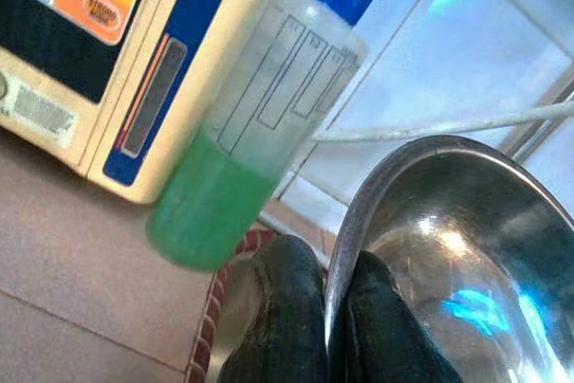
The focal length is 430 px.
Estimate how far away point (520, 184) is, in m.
0.16
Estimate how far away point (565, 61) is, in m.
0.41
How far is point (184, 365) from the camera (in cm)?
22.1
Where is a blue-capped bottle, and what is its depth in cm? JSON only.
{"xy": [236, 152], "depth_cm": 23.7}
